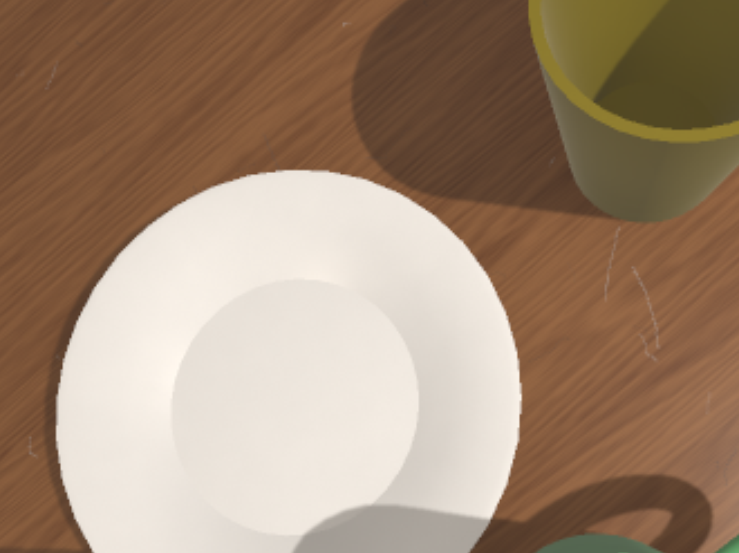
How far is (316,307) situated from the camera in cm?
27.3

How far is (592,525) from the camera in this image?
0.236 m

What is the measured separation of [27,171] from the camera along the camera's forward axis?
0.319m

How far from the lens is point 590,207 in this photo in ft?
0.867

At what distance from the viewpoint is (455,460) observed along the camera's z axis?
24.0cm

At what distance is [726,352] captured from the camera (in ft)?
0.792
